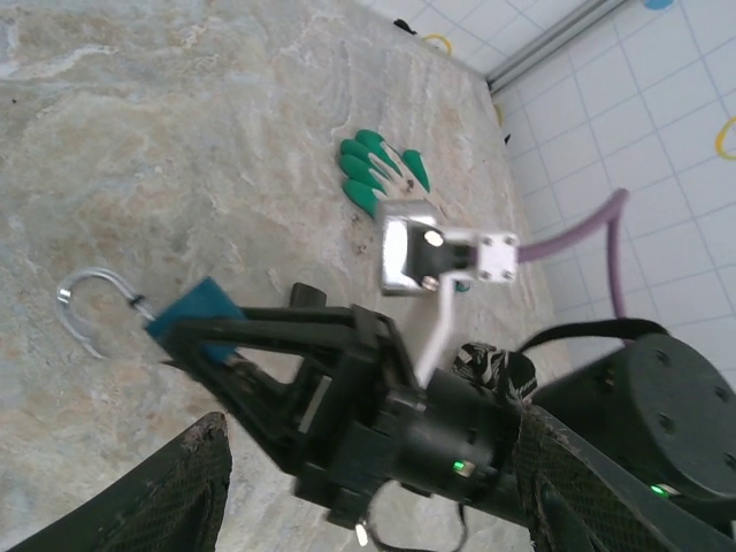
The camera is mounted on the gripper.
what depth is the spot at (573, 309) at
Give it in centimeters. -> about 75.5 cm
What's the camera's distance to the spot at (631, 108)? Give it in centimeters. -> about 69.9 cm
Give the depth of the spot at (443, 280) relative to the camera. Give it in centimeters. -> about 18.5 cm
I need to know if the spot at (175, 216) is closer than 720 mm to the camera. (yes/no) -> yes
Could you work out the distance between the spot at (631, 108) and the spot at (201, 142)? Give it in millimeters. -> about 660 mm
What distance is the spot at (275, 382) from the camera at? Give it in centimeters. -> about 21.5 cm
